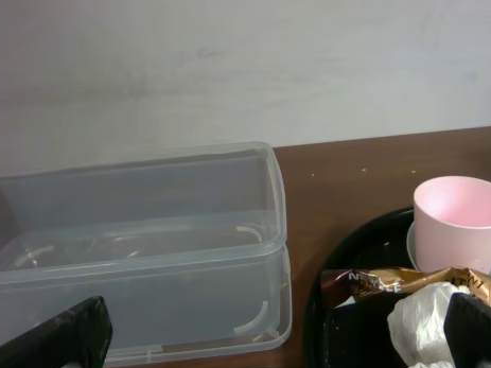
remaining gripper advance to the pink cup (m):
0.197
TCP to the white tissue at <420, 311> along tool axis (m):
0.107
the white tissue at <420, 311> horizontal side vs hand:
right
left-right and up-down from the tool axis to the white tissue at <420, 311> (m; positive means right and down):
[0.098, 0.108]
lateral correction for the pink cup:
right
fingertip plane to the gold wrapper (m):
0.154
